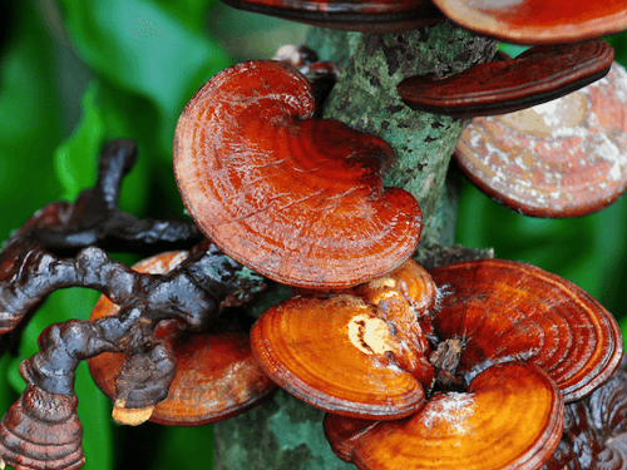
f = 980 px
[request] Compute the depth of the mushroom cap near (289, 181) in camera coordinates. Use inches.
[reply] Roughly 15.9 in
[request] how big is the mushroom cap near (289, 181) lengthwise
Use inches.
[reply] Roughly 4.3 in
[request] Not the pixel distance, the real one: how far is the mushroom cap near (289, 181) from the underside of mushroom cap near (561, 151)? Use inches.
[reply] Roughly 7.5 in
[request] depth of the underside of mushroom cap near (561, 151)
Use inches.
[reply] Roughly 20.7 in
